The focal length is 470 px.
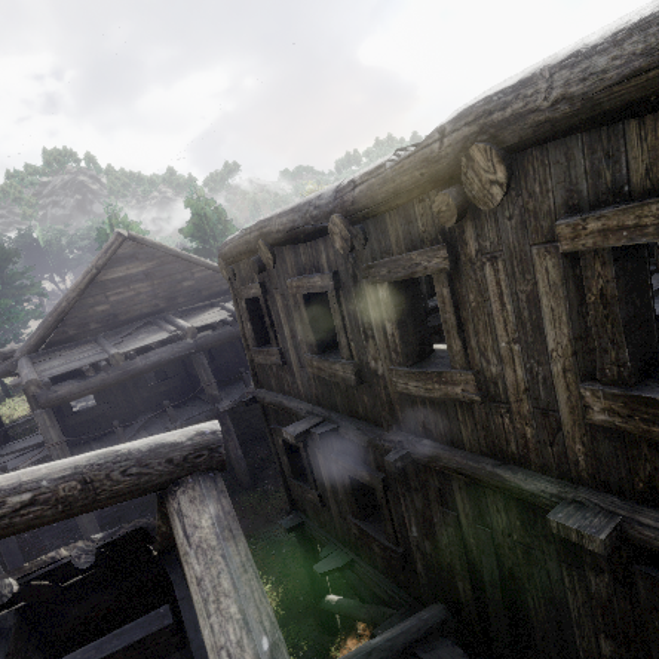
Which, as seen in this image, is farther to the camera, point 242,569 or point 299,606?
point 299,606

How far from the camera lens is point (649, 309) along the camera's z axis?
295 centimetres

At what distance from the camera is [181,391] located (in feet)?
57.4

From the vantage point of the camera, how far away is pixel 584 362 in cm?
315

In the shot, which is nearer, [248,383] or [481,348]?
[481,348]

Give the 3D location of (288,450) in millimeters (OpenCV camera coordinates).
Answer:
(-787, 2400, 9203)

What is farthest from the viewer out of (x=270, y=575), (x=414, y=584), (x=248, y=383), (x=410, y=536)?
(x=248, y=383)

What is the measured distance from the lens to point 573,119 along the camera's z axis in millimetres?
2758

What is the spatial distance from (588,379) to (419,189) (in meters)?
2.04

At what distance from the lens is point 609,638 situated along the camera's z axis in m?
3.58

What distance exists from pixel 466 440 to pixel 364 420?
201 cm

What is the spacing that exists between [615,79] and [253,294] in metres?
6.38

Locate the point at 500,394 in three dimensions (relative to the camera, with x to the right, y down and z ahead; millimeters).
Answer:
(1465, 560, 3927)

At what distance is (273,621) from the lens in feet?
10.0

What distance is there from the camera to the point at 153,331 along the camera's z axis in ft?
53.3

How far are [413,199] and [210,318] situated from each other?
13460 millimetres

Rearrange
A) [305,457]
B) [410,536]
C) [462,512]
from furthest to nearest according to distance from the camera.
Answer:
[305,457] → [410,536] → [462,512]

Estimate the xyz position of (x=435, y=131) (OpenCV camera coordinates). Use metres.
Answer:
(0.83, -1.52, 3.78)

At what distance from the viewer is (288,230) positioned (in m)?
6.44

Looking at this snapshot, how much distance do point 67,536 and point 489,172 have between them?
1761 cm

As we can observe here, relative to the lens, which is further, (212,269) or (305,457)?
(212,269)

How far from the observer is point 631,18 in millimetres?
2509

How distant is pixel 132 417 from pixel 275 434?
9238 mm
